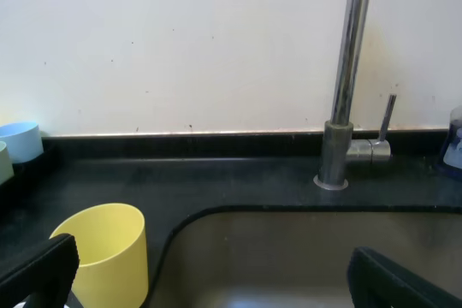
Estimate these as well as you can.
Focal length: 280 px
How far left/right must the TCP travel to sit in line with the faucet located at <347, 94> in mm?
171 millimetres to the right
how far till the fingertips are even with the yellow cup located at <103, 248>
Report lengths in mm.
120 millimetres
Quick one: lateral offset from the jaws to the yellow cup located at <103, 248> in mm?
106 millimetres to the left
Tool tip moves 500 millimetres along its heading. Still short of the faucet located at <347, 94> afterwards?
no
